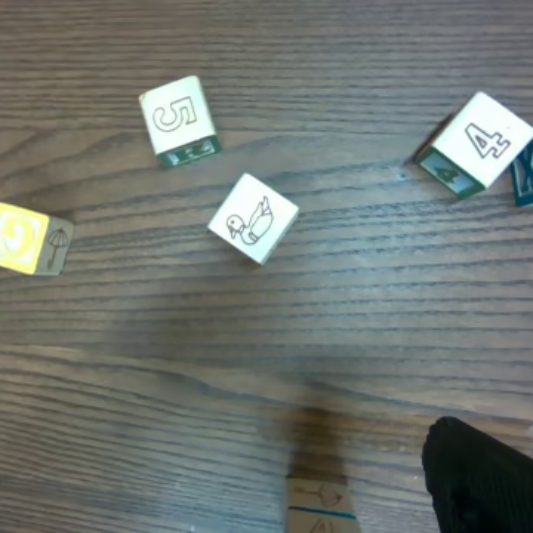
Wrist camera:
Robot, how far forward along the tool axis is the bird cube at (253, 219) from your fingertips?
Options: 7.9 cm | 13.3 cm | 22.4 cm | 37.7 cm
13.3 cm

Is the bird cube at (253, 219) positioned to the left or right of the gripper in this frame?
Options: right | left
right

